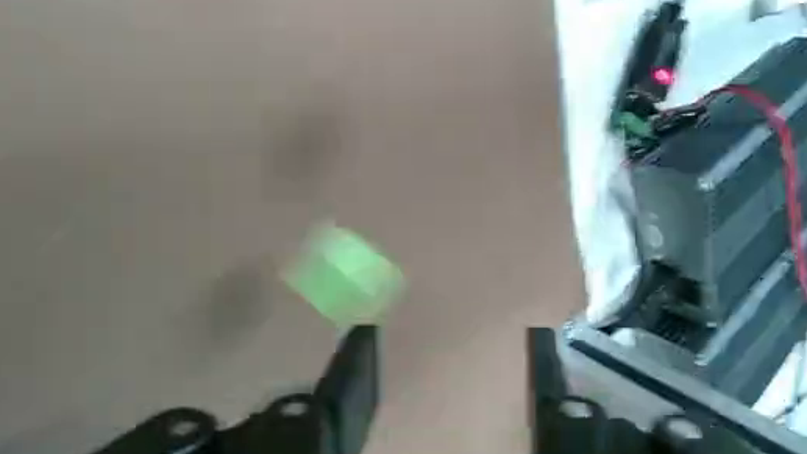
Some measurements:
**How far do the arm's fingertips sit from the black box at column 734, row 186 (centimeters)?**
25.9 centimetres

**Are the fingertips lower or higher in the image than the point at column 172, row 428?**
Higher

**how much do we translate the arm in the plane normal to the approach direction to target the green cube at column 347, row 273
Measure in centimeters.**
Left 2.6 centimetres and up 2.4 centimetres

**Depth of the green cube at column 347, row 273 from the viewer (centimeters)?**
14.8 centimetres

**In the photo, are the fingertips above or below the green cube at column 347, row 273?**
Below

